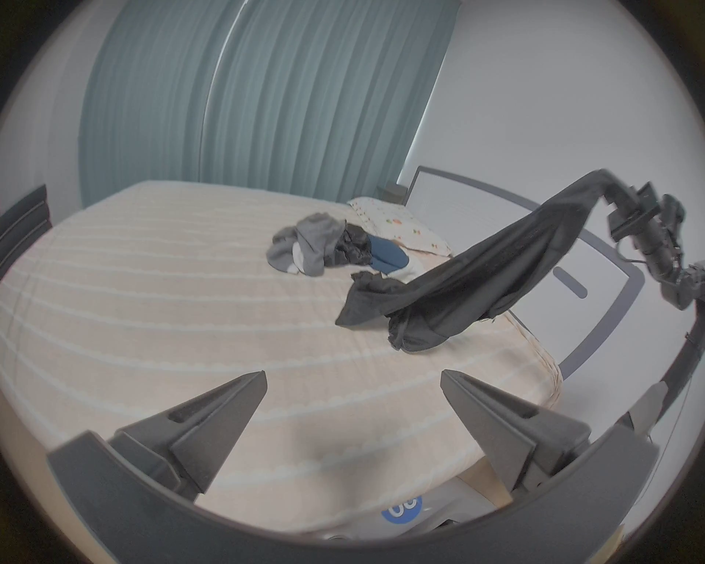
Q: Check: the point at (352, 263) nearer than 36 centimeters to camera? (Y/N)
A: N.
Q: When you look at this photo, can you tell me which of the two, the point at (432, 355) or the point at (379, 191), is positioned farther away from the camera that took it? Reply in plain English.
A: That's the point at (379, 191).
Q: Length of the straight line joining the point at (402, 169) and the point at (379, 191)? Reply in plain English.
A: Just about 30.7 centimeters.
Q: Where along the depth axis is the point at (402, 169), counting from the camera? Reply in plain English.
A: Its depth is about 156.2 centimeters.
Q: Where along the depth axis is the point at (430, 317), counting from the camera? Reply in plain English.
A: It's 34.1 centimeters away.
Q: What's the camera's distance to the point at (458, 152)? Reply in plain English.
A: Looks like 94.5 centimeters.
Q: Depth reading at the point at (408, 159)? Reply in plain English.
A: Close to 146.6 centimeters.
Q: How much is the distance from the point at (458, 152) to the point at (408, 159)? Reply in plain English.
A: About 61.0 centimeters.
